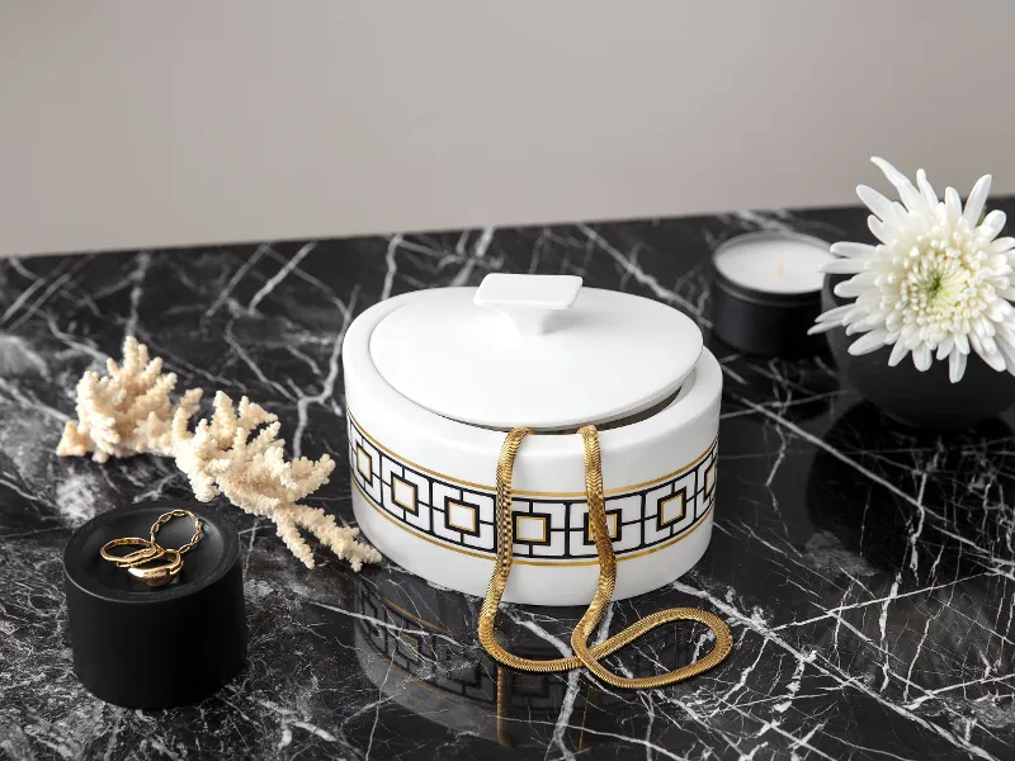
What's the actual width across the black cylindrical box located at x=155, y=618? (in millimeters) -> To grasp the black cylindrical box located at x=155, y=618, the gripper must open about 56 mm.
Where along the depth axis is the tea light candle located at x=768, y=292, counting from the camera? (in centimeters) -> The tea light candle located at x=768, y=292 is at a depth of 85.0 cm.
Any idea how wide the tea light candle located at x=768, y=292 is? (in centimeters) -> The width across the tea light candle located at x=768, y=292 works out to 5.2 cm.
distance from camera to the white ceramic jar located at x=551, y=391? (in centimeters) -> The white ceramic jar located at x=551, y=391 has a depth from the camera of 69.0 cm.
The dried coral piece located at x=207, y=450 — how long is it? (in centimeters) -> Lengthwise, the dried coral piece located at x=207, y=450 comes in at around 12.7 cm.
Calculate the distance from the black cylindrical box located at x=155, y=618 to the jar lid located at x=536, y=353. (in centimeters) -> The 3D distance between the black cylindrical box located at x=155, y=618 and the jar lid located at x=536, y=353 comes to 16.0 cm.
